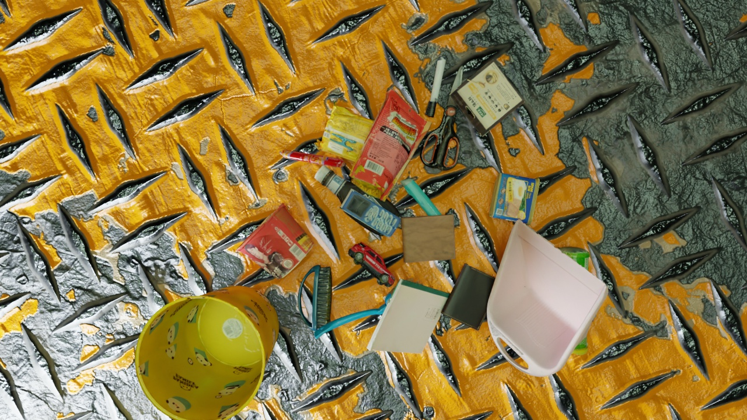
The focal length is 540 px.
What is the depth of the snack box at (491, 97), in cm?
112.5
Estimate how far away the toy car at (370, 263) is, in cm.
115.0
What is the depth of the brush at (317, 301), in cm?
115.3
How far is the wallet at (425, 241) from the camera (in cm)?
115.8
